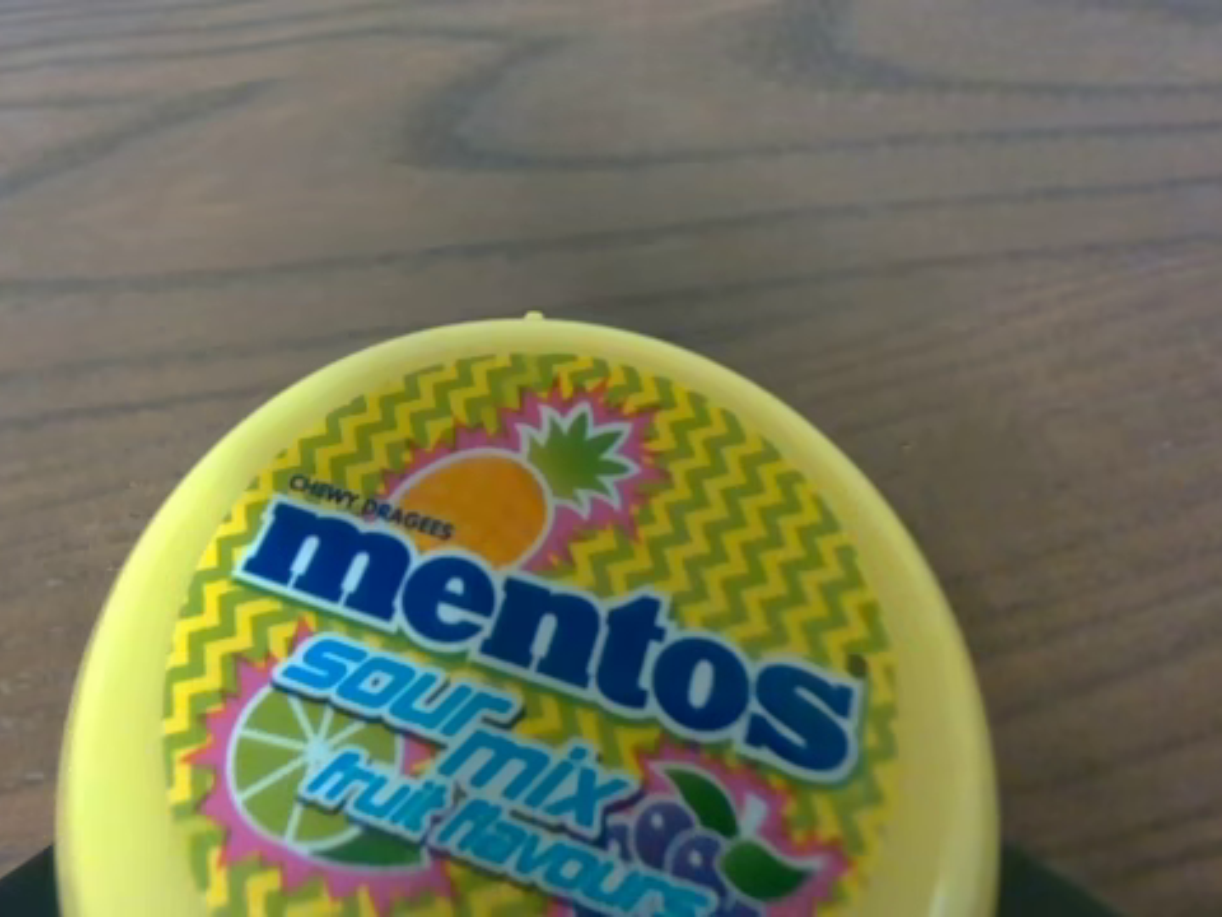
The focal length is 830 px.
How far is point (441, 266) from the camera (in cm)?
17.5
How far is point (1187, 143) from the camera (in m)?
0.185
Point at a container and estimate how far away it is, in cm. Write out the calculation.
Pixel: (528, 658)
Edge pixels: (103, 616), (950, 616)
Apparent size = 950 − 103 = 847 px
Real size ≈ 7.0 cm
Depth = focal length × real size ÷ apparent size = 830 × 7.0 ÷ 847 = 6.9 cm
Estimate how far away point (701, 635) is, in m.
0.067
